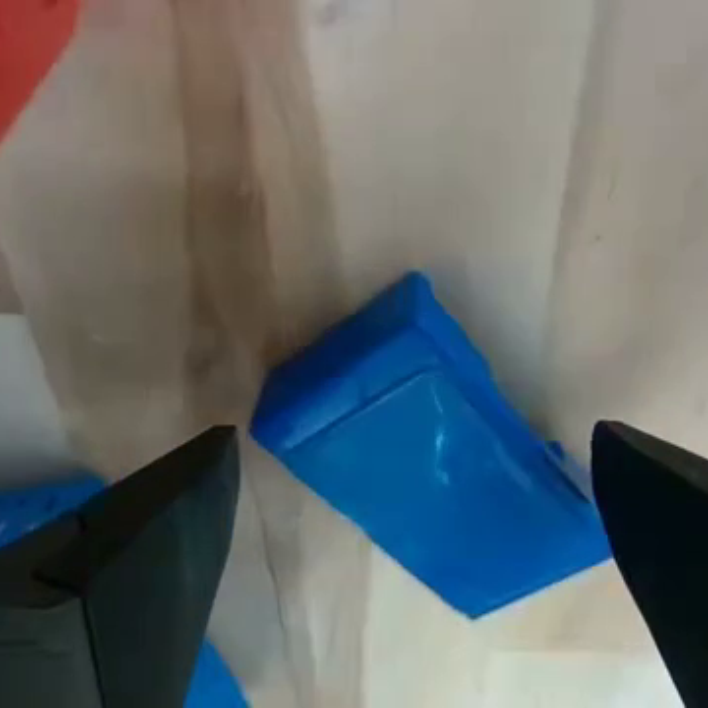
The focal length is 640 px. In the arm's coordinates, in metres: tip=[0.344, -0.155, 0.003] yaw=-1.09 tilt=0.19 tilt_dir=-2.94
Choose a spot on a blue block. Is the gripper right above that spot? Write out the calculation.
Blue block: pixel (429, 469)
Spot straight below the gripper: (430, 457)
Offset right in the picture ≈ 0.000 m
Offset up in the picture ≈ 0.001 m
Picture right, in the arm's axes = (cos(yaw), sin(yaw)) = (cos(-1.09), sin(-1.09)) = (0.462, -0.887)
Picture up, in the arm's axes = (-sin(yaw), cos(yaw)) = (0.887, 0.462)
Move = offset right × picture right + offset up × picture up = 0.000 × (0.462, -0.887) + 0.001 × (0.887, 0.462) = (0.001, 0.000) m
New position = tip + move = (0.344, -0.155) + (0.001, 0.000) = (0.345, -0.155) m
Distance to move = √(0.001² + 0.000²) = 0.001 m
Lined up (within 0.02 m)? 0.001 < 0.02, so yes
